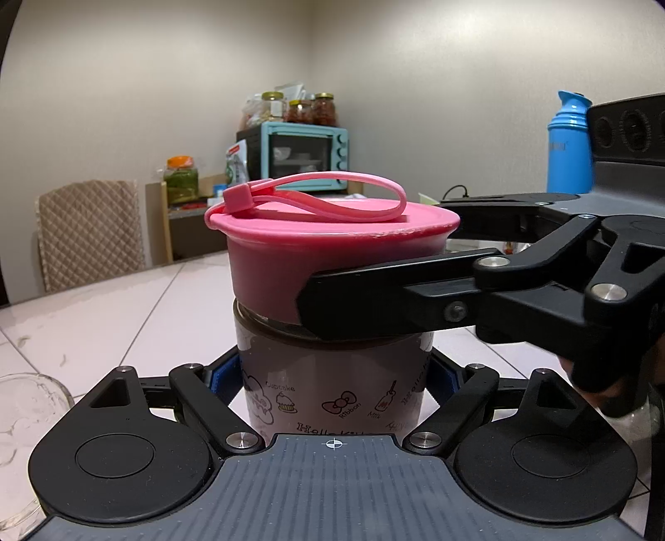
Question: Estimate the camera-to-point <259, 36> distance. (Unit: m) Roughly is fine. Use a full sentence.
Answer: From the viewpoint of this photo, point <259, 36> is 1.16 metres away.

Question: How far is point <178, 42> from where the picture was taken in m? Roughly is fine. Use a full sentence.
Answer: Looking through the camera, point <178, 42> is about 0.94 metres away.

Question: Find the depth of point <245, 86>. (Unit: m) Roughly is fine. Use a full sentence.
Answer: Point <245, 86> lies at roughly 1.21 metres from the camera.

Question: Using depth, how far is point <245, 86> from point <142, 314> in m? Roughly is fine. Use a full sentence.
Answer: Measured in 3D, the distance from point <245, 86> to point <142, 314> is 1.29 metres.

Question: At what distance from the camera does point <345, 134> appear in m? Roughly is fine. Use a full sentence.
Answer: From the lens, point <345, 134> is about 1.29 metres away.

